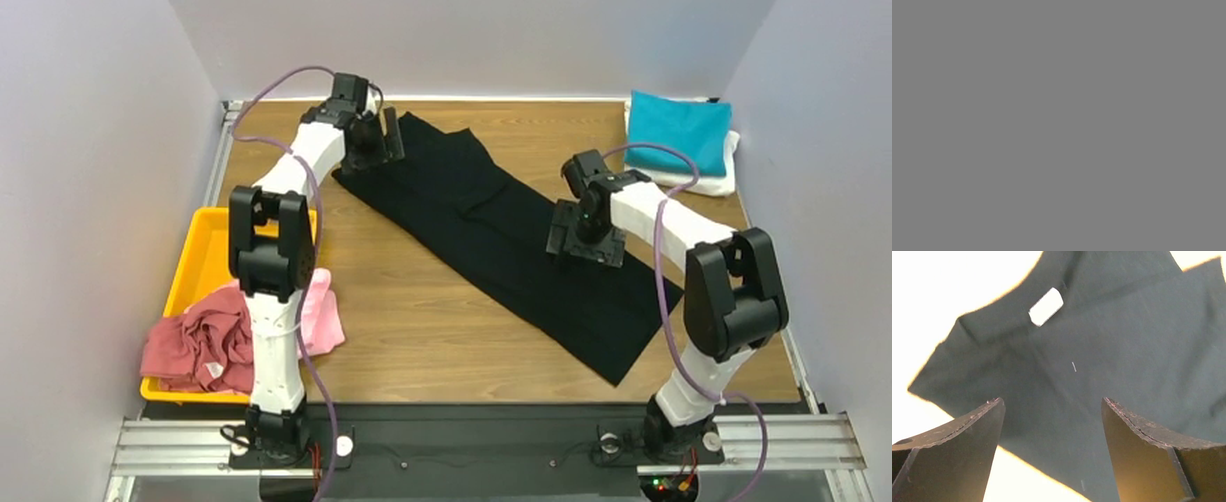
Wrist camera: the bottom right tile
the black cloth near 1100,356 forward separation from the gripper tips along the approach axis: 7cm.
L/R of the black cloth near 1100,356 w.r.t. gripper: Right.
